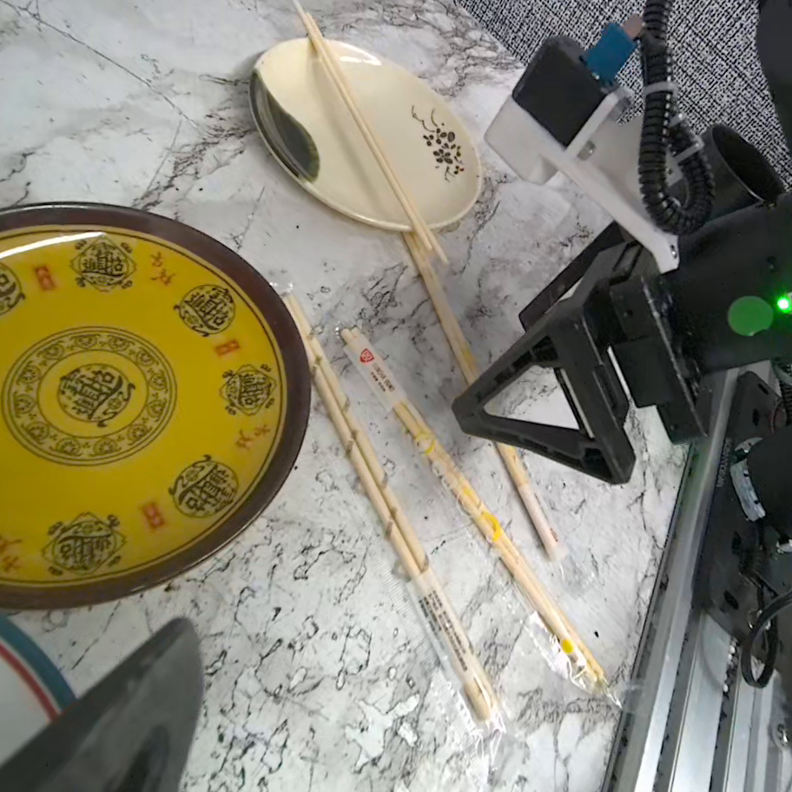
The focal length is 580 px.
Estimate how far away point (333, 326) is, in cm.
28.7
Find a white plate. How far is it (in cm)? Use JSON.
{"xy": [424, 140], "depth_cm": 39.9}
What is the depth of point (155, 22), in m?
0.330
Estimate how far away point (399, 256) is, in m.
0.334
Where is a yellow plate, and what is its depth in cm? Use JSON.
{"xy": [53, 382], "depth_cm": 21.0}
